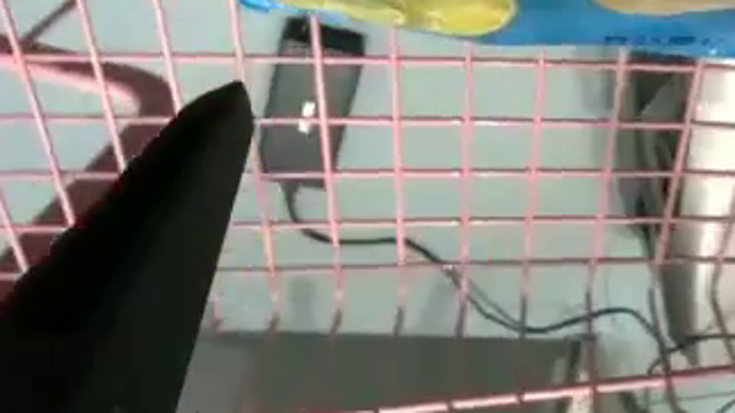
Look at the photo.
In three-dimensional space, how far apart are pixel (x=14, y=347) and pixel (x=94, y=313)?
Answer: 0.8 centimeters
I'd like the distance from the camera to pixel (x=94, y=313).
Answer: 8.9 centimeters
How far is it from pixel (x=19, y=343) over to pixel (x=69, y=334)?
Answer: 0.5 centimeters
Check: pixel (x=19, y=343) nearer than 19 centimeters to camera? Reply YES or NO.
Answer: YES
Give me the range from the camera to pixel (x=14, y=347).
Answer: 8.6 centimeters
